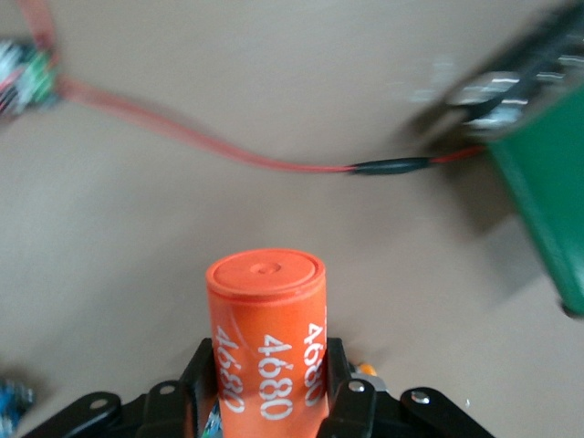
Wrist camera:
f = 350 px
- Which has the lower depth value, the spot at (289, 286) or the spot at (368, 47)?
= spot at (289, 286)
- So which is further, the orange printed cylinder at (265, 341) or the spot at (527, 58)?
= spot at (527, 58)
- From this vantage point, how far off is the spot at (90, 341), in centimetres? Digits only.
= 26.9
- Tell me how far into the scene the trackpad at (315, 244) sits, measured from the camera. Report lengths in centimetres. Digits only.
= No trackpad visible.
